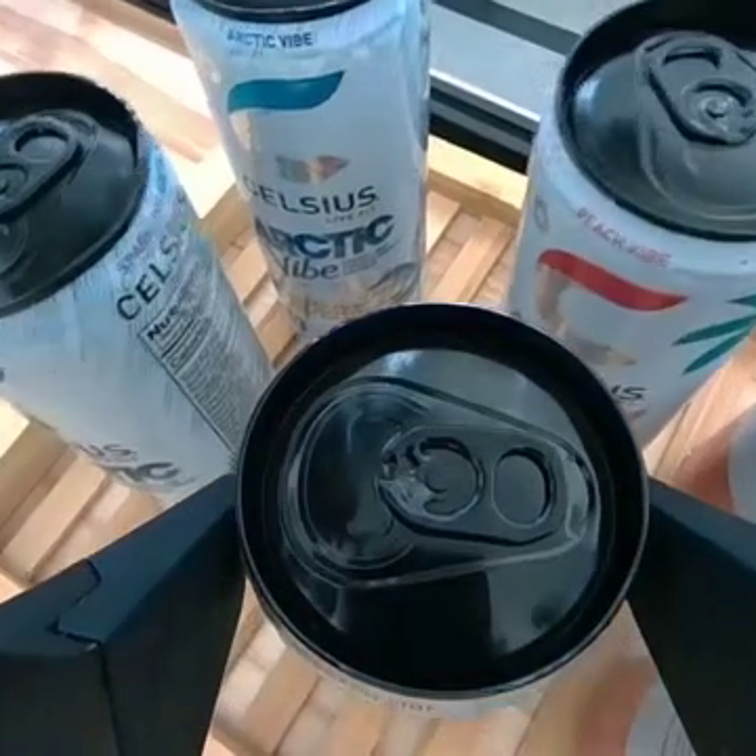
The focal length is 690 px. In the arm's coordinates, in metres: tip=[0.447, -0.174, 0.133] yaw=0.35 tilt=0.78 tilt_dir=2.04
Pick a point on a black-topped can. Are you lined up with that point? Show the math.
Black-topped can: at (259, 494)
Where the gripper would land if it went straight down: (440, 499)
Offset right in the image ≈ -0.026 m
Offset up in the image ≈ -0.002 m
Image right, in the arm's axes = (cos(yaw), sin(yaw)) = (cos(0.35), sin(0.35)) = (0.939, 0.343)
Image up, in the arm's axes = (-sin(yaw), cos(yaw)) = (-0.343, 0.939)
Move = offset right × image right + offset up × image up = -0.026 × (0.939, 0.343) + (-0.002) × (-0.343, 0.939) = (-0.024, -0.011) m
Target = tip + move = (0.447, -0.174) + (-0.024, -0.011) = (0.423, -0.185) m
Length of the move = √((-0.024)² + (-0.011)²) = 0.026 m
Lined up (within 0.02 m)? 0.026 ≥ 0.02, so no
